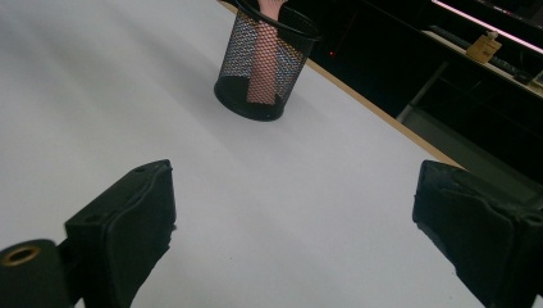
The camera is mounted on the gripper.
Question: Do you have the cup in sight? Format: JSON
Answer: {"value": true}

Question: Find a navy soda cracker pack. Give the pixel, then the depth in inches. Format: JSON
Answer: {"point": null, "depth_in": null}

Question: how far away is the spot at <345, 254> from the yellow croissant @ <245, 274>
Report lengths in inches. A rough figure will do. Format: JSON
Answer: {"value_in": null}

